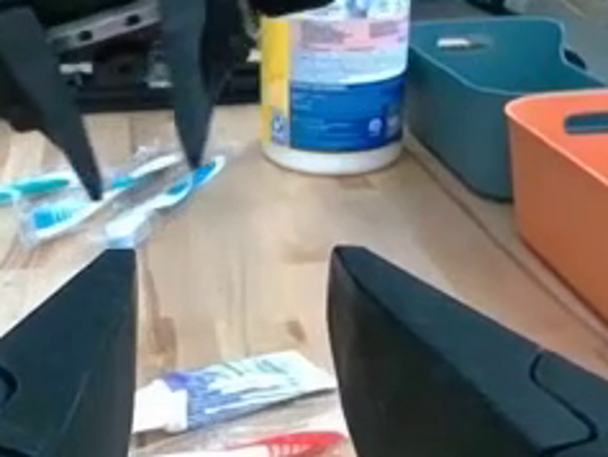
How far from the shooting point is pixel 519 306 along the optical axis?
0.461 m

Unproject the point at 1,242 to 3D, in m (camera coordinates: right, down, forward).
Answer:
(-0.192, 0.009, 0.510)

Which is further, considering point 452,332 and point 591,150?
point 591,150

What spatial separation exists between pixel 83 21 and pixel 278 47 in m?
0.285

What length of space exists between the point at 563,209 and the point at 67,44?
26.8 cm

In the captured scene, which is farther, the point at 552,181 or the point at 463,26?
the point at 463,26

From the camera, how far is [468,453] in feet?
0.240

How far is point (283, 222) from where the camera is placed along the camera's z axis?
1.785 ft

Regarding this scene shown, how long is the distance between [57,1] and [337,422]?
0.212 meters

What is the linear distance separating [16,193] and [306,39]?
22.9cm

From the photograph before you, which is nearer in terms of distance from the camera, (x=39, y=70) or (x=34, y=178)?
(x=39, y=70)

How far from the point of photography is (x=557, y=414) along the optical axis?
0.069 meters

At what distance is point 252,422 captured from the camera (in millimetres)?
372

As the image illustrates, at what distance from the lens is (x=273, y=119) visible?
617 millimetres

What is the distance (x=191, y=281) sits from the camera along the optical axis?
476mm

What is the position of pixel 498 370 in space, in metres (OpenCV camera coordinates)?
(0.016, 0.012, 0.076)

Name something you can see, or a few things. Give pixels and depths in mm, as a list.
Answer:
- pink-red toothbrush [227, 455]: 351 mm
- toothpaste tube [227, 388]: 387 mm

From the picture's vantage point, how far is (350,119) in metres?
0.598
